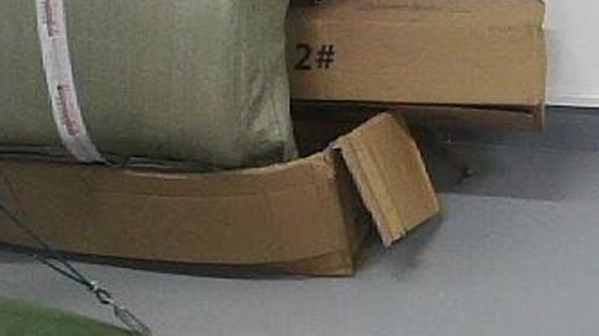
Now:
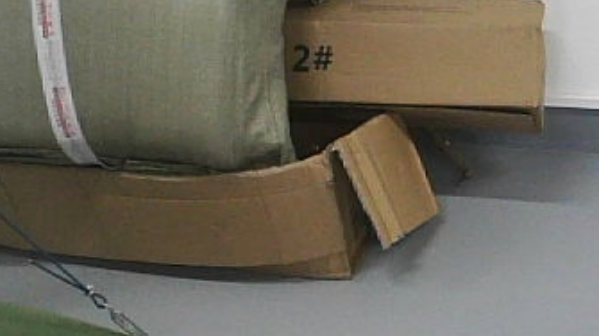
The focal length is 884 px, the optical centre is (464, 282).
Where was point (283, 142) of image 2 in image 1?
[285, 139]
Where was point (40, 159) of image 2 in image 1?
[44, 157]
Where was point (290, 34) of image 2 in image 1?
[292, 33]
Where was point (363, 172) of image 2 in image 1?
[365, 170]
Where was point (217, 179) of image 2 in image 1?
[219, 177]
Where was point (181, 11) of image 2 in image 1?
[184, 10]
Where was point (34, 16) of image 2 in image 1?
[39, 15]
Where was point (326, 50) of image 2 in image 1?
[328, 49]
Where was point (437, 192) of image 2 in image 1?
[438, 190]
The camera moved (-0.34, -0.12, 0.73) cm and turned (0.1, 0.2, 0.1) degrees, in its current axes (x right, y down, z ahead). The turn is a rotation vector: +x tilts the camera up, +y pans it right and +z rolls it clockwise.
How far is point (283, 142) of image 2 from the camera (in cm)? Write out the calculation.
Same point in image 1: (285, 139)
Lens distortion: small
Corrected for the turn = (285, 139) rotated by (-0.1, -0.2, -0.1) degrees = (282, 141)
Disparity in x = 282 − 283 = -1 px, too small to triangulate
Depth by eye ≈ 153.0 cm
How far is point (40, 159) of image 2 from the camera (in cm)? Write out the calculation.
Same point in image 1: (44, 157)
Lens distortion: small
Corrected for the turn = (44, 157) rotated by (-0.1, -0.2, -0.1) degrees = (40, 159)
Disparity in x = 40 − 40 = 0 px, too small to triangulate
Depth by eye ≈ 154.8 cm
